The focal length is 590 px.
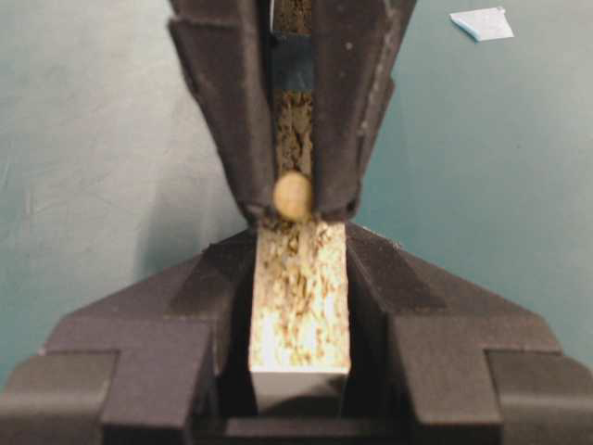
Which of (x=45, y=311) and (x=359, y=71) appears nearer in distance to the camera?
(x=359, y=71)

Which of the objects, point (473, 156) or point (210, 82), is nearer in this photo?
point (210, 82)

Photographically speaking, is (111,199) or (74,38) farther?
(74,38)

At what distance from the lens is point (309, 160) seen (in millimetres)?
129

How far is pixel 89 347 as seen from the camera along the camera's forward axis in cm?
8.1

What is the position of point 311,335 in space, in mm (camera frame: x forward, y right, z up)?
(117, 5, -23)

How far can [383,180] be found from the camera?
0.608ft

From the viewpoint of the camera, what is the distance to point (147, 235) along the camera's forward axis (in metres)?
0.178

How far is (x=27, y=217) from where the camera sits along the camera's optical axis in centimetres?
18.5

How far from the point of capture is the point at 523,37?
0.712 ft

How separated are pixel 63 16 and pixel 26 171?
79 mm

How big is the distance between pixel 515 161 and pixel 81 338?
0.149m

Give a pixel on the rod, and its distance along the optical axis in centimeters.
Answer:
(293, 195), 9.4 centimeters

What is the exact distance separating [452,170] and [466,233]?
0.076 feet

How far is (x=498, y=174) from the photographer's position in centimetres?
18.4

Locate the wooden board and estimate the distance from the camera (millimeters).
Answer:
(299,306), 113 millimeters

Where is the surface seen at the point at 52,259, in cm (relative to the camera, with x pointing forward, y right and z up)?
(17.6, -7.0, -1.2)

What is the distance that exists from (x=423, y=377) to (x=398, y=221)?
10.4cm

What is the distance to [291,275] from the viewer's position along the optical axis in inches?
4.76
